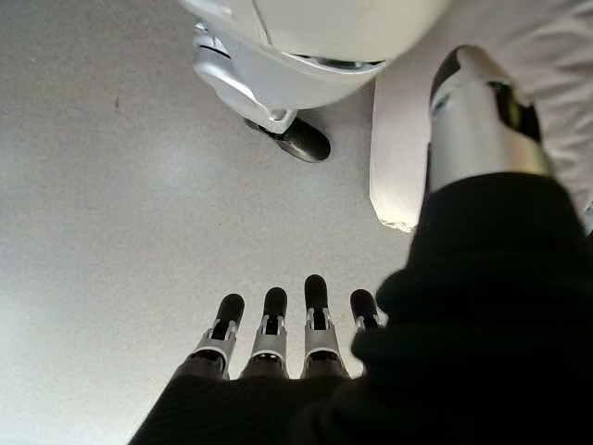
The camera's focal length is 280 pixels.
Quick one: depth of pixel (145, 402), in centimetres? The distance between the lens and pixel (145, 402) is 64.1 cm.
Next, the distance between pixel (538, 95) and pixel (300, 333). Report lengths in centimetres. Straight-line distance, pixel (538, 95) to pixel (300, 333): 55.5 cm.
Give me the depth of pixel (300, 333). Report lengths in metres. Looking through the camera, pixel (300, 333) is about 0.628 m away.
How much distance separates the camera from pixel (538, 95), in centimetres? The depth of pixel (538, 95) is 24.6 cm.
